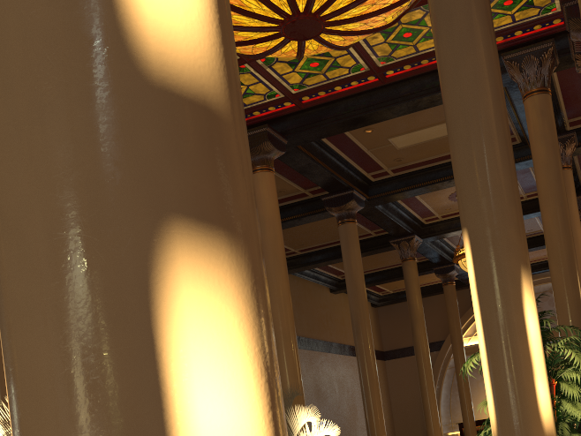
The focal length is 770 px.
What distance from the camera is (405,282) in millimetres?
18009

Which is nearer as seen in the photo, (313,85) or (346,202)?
(313,85)

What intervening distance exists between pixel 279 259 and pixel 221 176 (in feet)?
33.1

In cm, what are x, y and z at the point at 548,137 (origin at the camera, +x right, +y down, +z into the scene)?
(322, -103, 980)

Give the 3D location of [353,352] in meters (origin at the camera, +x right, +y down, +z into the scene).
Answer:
(1.97, 4.17, 24.06)

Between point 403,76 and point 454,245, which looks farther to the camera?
point 454,245

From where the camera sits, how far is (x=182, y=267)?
3.09 ft

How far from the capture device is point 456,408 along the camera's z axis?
25.3 meters

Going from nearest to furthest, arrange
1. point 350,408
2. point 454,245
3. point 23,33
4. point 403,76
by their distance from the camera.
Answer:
1. point 23,33
2. point 403,76
3. point 454,245
4. point 350,408

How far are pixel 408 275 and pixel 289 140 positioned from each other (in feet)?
23.0

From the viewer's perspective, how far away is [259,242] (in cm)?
108

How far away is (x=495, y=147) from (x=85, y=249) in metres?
3.65

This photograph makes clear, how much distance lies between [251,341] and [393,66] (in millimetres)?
10069

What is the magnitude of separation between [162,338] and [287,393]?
9.57 m

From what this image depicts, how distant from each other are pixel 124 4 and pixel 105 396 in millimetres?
467

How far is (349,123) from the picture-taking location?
1164 centimetres

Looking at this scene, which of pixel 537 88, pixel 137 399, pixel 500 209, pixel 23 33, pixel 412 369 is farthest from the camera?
pixel 412 369

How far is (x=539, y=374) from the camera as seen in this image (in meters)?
3.95

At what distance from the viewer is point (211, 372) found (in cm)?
92

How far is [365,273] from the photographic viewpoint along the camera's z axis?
898 inches

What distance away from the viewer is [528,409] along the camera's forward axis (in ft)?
12.7

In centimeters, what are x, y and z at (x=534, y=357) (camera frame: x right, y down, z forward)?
(131, 72, 397)
